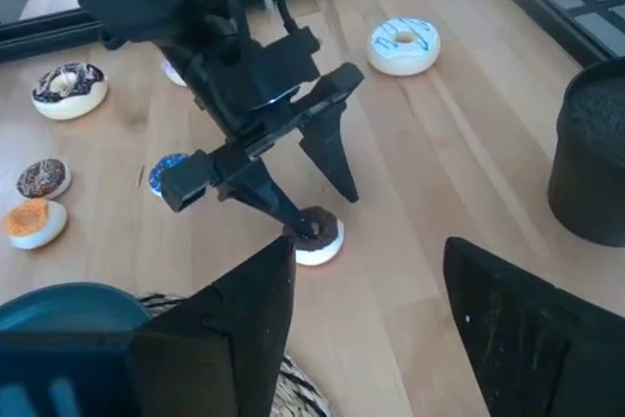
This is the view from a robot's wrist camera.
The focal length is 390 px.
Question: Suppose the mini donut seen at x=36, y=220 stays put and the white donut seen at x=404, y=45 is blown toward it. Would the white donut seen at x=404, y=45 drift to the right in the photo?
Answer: no

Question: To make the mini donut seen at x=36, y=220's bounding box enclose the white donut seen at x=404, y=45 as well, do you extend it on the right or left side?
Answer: right

